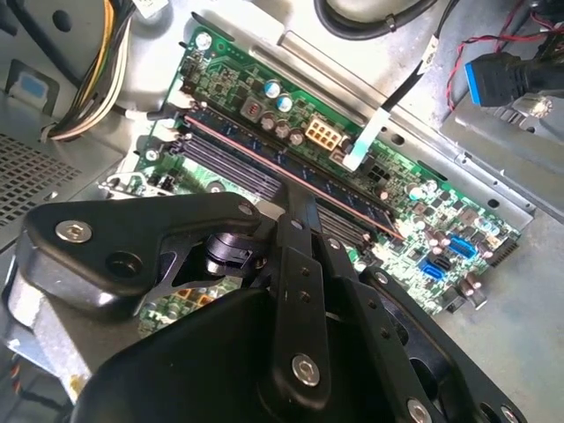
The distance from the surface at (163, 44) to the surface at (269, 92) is 6.6 centimetres.
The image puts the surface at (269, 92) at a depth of 18.5 centimetres.
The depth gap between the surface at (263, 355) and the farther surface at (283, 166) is 11.2 centimetres.
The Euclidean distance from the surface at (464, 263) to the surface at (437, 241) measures 3.9 centimetres.
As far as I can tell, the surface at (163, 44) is 19.1 centimetres from the camera.
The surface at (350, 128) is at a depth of 20.2 centimetres.
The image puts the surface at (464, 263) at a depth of 24.6 centimetres.
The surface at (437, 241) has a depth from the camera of 22.6 centimetres.
